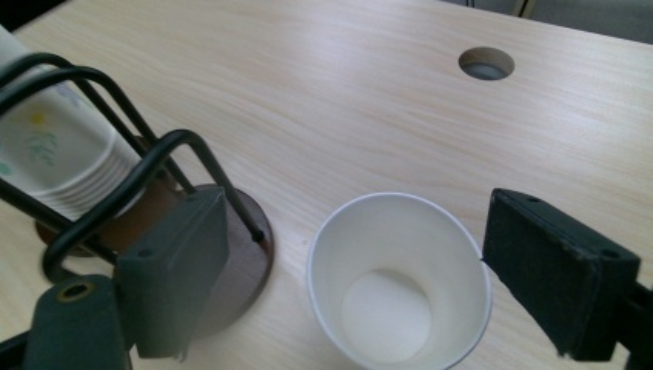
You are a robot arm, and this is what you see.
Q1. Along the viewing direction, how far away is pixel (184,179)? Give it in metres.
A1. 0.227 metres.

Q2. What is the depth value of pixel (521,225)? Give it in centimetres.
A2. 8.2 centimetres.

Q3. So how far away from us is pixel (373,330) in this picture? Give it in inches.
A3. 7.6 inches.

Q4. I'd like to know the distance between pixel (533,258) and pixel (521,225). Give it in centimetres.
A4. 0.8 centimetres.

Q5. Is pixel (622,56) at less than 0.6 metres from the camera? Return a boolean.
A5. True

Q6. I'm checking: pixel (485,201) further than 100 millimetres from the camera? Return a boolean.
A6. True

